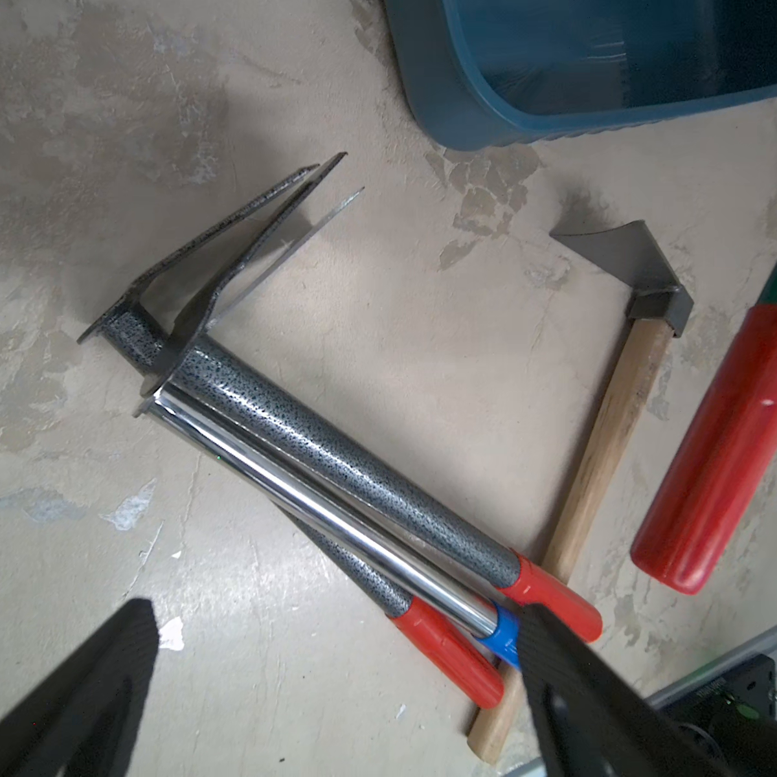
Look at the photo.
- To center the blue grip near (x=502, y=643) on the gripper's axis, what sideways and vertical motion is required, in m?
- Right: 0.097m; down: 0.166m.
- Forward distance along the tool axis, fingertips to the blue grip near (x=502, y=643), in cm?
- Around 10.5cm.
